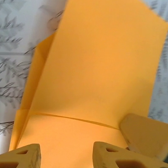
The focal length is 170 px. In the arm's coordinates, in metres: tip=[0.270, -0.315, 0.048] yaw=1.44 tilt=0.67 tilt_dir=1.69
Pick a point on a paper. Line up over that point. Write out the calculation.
Paper: pixel (98, 72)
Going straight down, the gripper lands at: (43, 132)
Offset right in the image ≈ 0.045 m
Offset up in the image ≈ 0.036 m
Image right, in the arm's axes = (cos(yaw), sin(yaw)) = (cos(1.44), sin(1.44)) = (0.130, 0.991)
Image up, in the arm's axes = (-sin(yaw), cos(yaw)) = (-0.991, 0.130)
Move = offset right × image right + offset up × image up = 0.045 × (0.130, 0.991) + 0.036 × (-0.991, 0.130) = (-0.030, 0.049) m
Goal = tip + move = (0.270, -0.315) + (-0.030, 0.049) = (0.240, -0.266) m
Distance to move = √((-0.030)² + 0.049²) = 0.057 m
Lined up before the move (within 0.02 m)? 0.057 ≥ 0.02, so no
